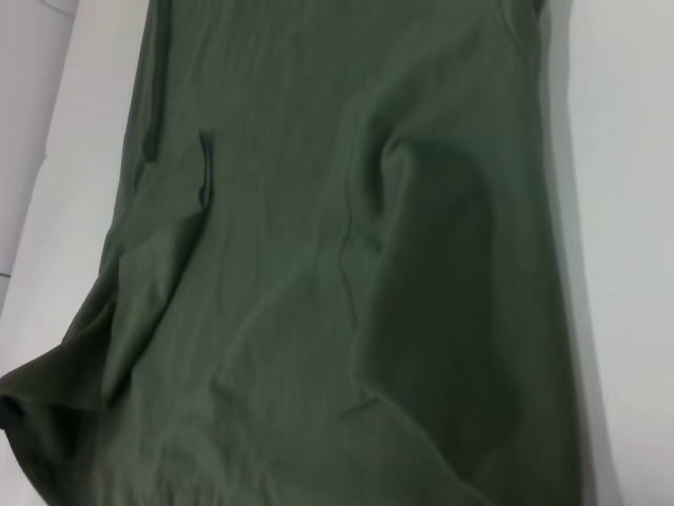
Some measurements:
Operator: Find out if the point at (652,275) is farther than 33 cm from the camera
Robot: No.
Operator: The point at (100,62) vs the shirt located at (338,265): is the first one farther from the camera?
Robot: Yes.
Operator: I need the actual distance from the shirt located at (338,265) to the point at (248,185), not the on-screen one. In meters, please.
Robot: Around 0.124 m.
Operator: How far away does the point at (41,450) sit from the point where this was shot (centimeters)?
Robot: Close to 49.7 cm.
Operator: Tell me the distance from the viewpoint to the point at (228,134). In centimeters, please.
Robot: The camera is 45.0 cm from the point at (228,134).
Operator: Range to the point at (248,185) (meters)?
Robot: The camera is 0.410 m from the point at (248,185).
